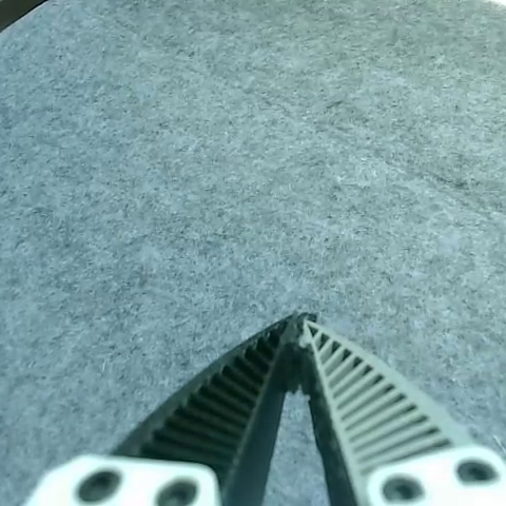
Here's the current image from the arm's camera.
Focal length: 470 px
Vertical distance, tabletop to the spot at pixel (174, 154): 0.0 centimetres
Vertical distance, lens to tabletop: 18.6 centimetres
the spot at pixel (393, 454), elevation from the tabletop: 9.8 centimetres
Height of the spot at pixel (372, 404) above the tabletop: 8.9 centimetres
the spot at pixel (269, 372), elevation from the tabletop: 8.2 centimetres
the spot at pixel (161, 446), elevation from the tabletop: 10.2 centimetres
